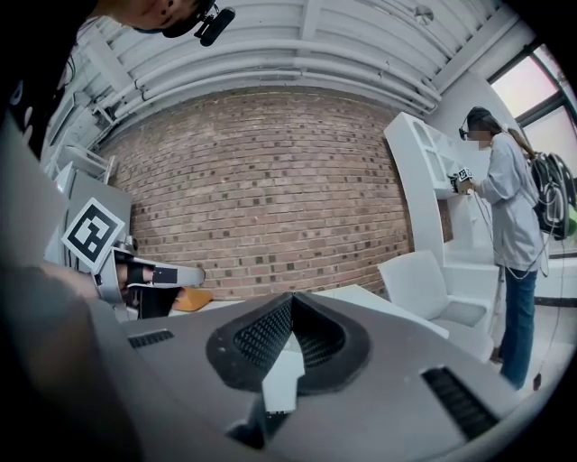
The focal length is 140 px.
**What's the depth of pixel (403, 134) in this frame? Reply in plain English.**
About 75.0 centimeters.

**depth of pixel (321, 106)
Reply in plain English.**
97.5 centimeters, roughly.

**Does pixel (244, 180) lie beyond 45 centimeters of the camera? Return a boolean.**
true

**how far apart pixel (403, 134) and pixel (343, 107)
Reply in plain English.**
Estimated: 61.4 centimeters.

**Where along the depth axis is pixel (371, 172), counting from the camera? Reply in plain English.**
Somewhere near 93.1 centimeters.

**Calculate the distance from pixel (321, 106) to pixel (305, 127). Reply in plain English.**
approx 36.4 centimeters

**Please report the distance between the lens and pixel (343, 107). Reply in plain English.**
Roughly 100.2 centimeters.

